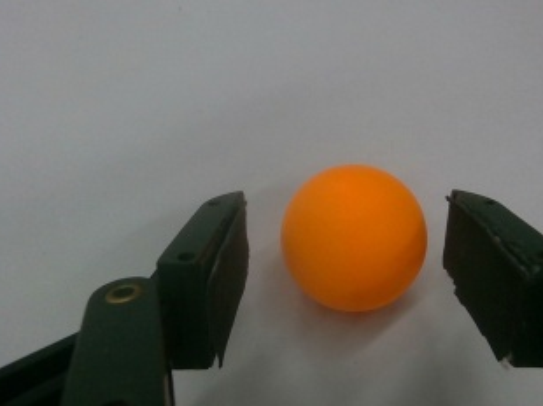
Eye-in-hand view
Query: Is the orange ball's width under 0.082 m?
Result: yep
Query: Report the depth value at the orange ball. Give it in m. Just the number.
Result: 0.093
